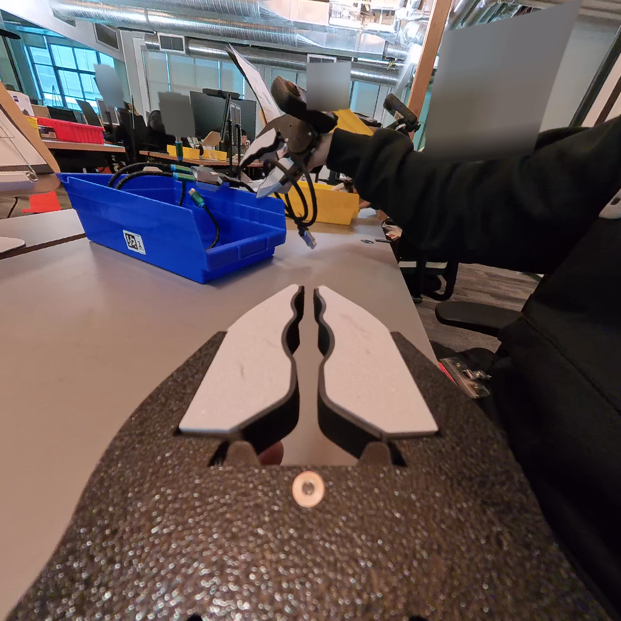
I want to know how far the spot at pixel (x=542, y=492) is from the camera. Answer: 0.215 m
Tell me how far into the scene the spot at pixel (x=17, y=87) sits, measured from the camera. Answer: 4.709 m
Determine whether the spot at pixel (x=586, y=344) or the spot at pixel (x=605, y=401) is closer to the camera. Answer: The spot at pixel (x=605, y=401)
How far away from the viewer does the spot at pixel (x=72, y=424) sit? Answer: 0.175 m
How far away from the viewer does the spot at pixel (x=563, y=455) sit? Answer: 0.207 m
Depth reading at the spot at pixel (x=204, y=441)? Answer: 0.060 m
